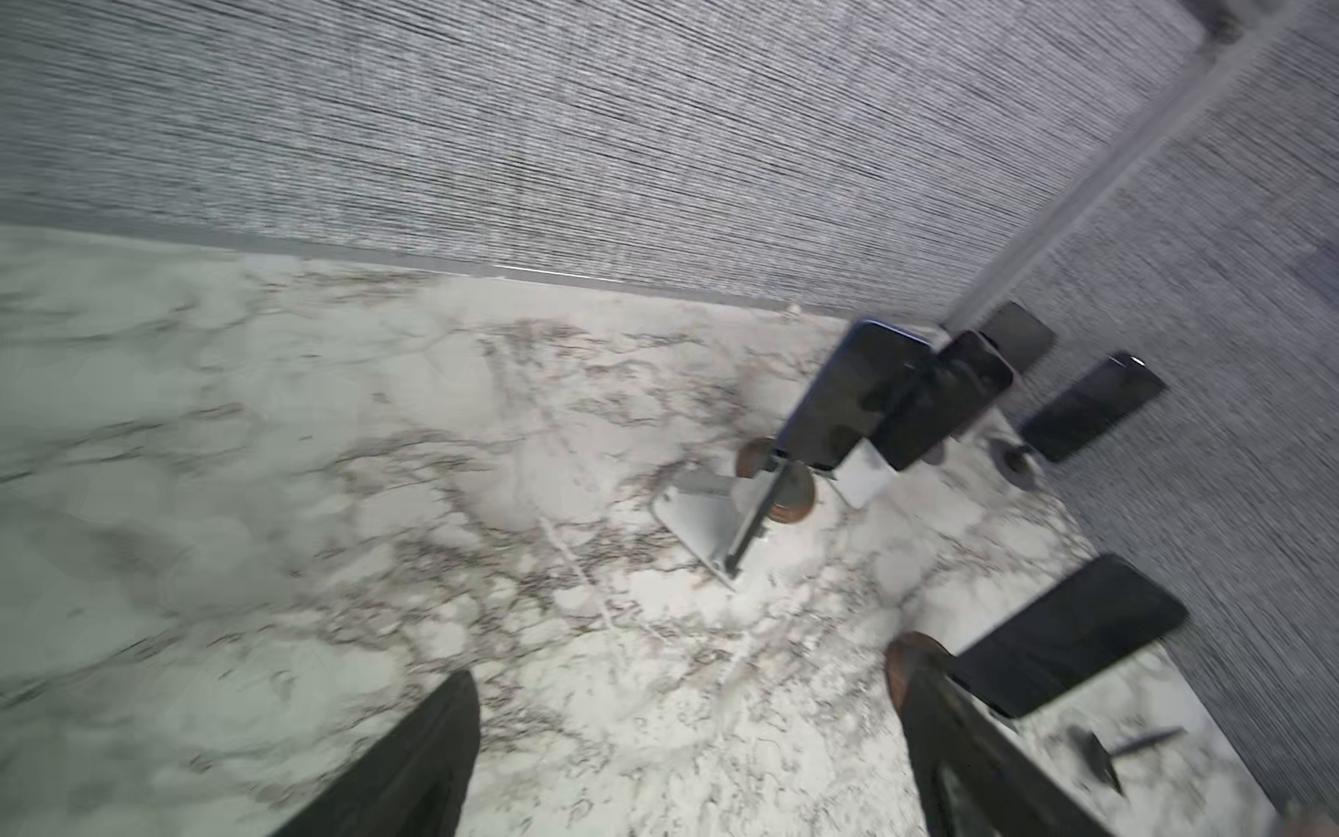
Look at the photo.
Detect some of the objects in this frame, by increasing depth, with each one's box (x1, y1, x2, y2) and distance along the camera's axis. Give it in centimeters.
- black smartphone: [946, 554, 1187, 718]; 32.2 cm
- black smartphone: [774, 319, 933, 471]; 39.8 cm
- metal phone stand: [651, 456, 805, 587]; 43.1 cm
- small black stand: [1070, 727, 1186, 795]; 44.9 cm
- black smartphone: [870, 331, 1015, 471]; 47.0 cm
- brown round wooden base: [735, 437, 816, 523]; 47.9 cm
- black smartphone: [976, 301, 1056, 375]; 53.5 cm
- black smartphone: [1020, 352, 1166, 462]; 57.8 cm
- small black stand: [988, 437, 1038, 492]; 69.0 cm

